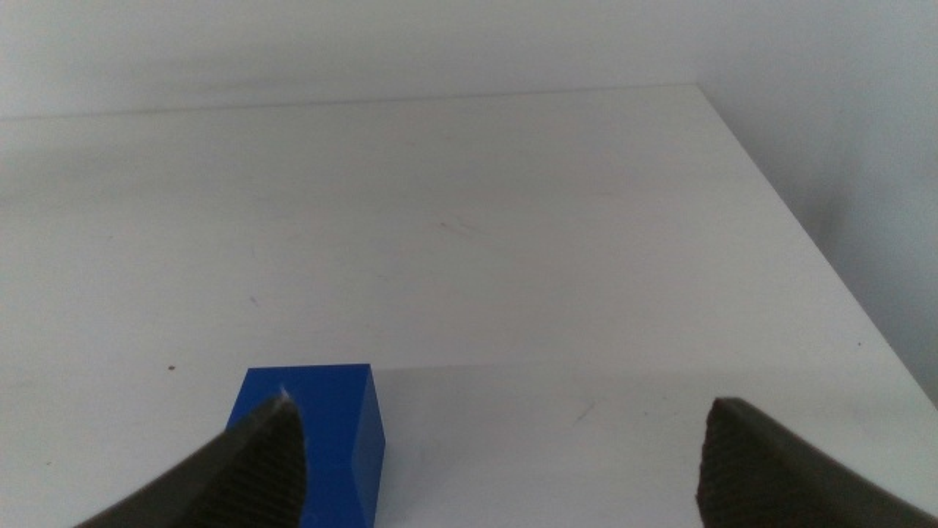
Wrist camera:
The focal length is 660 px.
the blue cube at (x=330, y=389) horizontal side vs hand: left
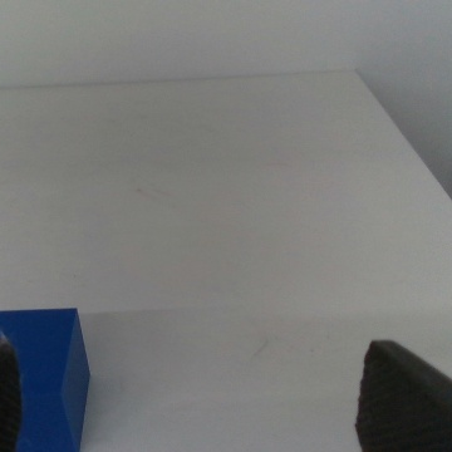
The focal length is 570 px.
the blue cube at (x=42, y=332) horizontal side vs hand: left
